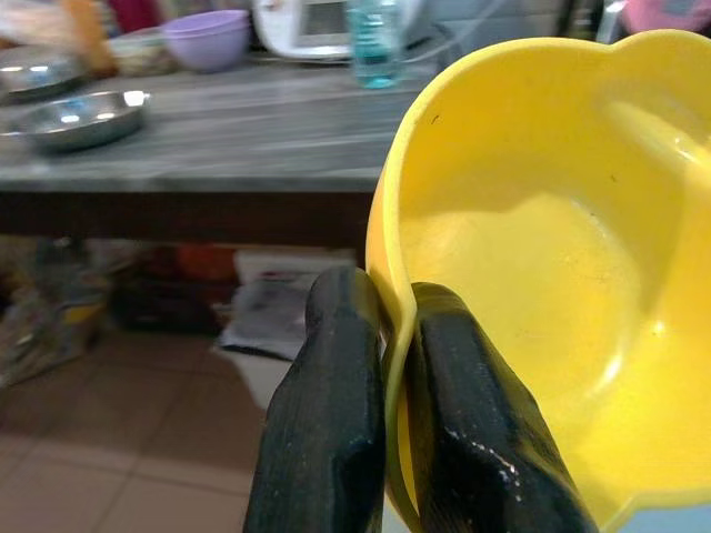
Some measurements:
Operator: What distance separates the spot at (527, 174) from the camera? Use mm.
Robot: It's about 148 mm away.
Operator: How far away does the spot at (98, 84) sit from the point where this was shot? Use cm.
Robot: 80.0 cm from the camera.
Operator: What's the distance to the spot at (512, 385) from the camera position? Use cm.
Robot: 6.5 cm from the camera.
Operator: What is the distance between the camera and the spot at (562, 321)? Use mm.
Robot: It's 149 mm away.
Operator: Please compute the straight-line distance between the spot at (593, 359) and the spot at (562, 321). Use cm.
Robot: Looks like 1.6 cm.
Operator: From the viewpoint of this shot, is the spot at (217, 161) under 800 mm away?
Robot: yes
